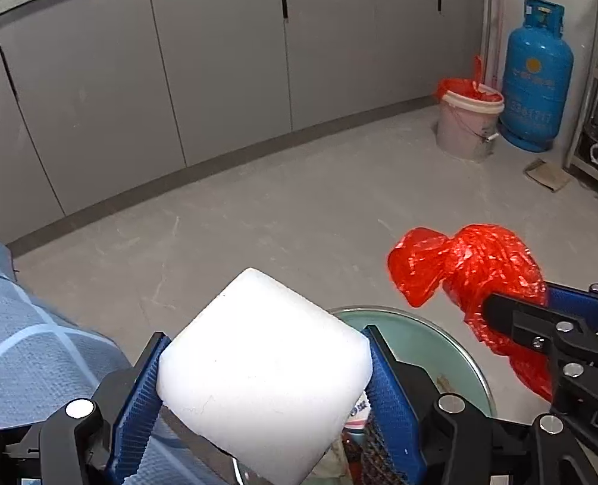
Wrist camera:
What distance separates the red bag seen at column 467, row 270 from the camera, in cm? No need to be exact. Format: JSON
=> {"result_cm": 16}
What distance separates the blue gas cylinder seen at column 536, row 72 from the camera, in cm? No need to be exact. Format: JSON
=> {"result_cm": 113}
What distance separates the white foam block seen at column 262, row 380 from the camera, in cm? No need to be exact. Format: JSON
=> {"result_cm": 10}
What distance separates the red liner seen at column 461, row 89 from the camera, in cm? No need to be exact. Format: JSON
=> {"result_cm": 119}
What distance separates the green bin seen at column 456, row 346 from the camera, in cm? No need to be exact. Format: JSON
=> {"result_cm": 29}
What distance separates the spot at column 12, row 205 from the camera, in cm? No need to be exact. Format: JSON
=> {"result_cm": 84}
